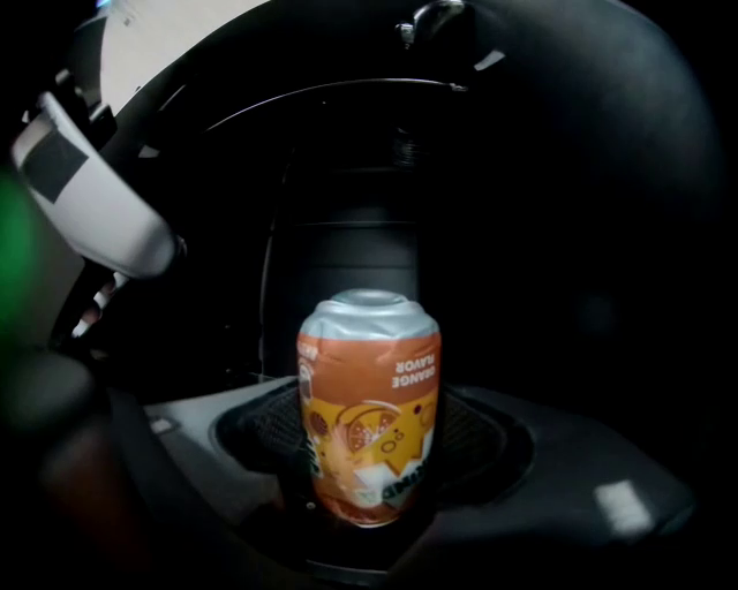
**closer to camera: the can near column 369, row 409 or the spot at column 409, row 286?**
can near column 369, row 409

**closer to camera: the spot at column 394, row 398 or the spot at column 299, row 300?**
spot at column 394, row 398

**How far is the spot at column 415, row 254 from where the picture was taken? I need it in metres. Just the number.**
0.288

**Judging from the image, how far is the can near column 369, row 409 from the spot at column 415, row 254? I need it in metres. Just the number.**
0.272

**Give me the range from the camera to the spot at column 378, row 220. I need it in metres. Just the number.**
0.301

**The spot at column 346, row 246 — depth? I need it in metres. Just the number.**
0.302

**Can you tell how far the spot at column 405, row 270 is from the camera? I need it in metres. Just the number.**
0.288

